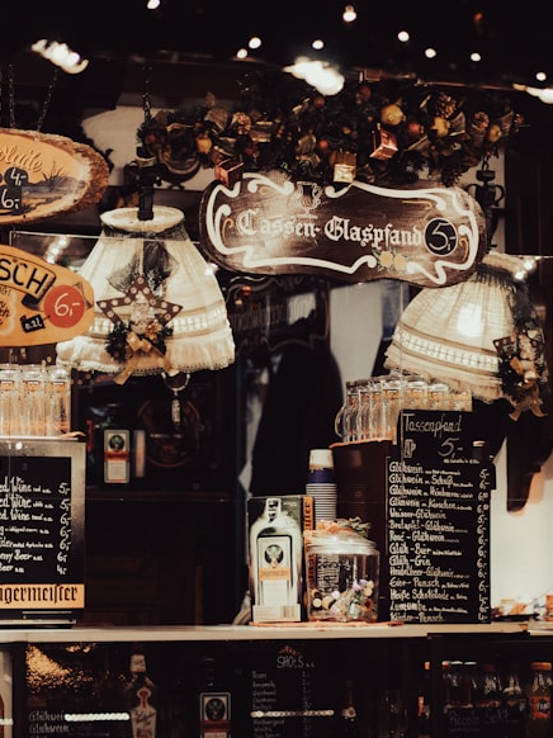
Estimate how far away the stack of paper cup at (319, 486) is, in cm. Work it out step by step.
Endpoints: (318, 448), (323, 522)
Physical size ~ 28.7 cm
Size in pixels = sqrt((323 - 318)**2 + (522 - 448)**2) = 74 px
Focal length ~ 1660 px
Depth = focal length * physical size / size in pixels = 1660 * 28.7 / 74 = 643.8 cm
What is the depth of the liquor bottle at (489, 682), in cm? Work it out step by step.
Endpoints: (489, 662), (488, 708)
Physical size ~ 16.2 cm
Size in pixels = sqrt((489 - 488)**2 + (708 - 662)**2) = 46 px
Depth = focal length * physical size / size in pixels = 1660 * 16.2 / 46 = 584.6 cm
